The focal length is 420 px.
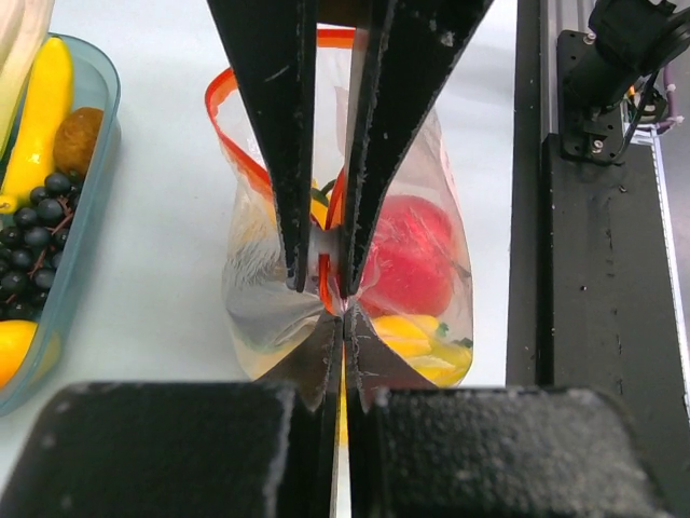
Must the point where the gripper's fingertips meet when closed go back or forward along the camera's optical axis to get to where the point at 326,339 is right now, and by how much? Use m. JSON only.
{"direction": "back", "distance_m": 0.041}

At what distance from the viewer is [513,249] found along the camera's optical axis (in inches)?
16.73

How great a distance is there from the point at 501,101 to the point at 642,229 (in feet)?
0.68

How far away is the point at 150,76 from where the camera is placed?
47.2 centimetres

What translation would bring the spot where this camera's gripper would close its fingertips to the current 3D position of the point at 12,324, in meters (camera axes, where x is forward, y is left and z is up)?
(0.161, 0.248, -0.028)

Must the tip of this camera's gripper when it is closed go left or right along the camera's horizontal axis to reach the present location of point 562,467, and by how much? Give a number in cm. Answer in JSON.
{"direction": "right", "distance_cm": 1.8}

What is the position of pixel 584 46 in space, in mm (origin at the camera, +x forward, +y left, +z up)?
(526, -298, 272)

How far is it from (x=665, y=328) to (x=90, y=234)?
548 millimetres

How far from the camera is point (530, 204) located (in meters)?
0.45

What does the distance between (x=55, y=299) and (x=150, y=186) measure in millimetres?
158

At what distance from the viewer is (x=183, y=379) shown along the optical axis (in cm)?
34.9

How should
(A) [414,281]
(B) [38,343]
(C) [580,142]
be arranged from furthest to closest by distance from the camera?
(C) [580,142] > (B) [38,343] > (A) [414,281]

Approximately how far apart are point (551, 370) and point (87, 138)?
46.5cm

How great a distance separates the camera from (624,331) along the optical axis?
1.282ft

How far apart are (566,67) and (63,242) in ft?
1.89

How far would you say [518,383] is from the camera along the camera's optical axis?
37.2 centimetres

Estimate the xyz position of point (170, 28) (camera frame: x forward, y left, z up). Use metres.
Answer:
(0.503, 0.214, 0.281)

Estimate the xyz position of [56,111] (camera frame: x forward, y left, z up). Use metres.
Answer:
(0.382, 0.268, 0.138)

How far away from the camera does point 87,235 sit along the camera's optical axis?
38.7 centimetres

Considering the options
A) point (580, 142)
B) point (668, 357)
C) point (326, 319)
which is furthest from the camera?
point (580, 142)

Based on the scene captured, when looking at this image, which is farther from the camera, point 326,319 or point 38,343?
point 38,343

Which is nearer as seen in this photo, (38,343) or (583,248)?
(38,343)

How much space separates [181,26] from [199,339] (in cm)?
38.7

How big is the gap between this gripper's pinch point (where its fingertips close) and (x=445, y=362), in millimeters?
106

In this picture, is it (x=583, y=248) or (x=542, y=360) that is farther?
(x=583, y=248)

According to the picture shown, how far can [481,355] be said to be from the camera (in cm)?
37.7

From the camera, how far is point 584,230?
43.1 centimetres
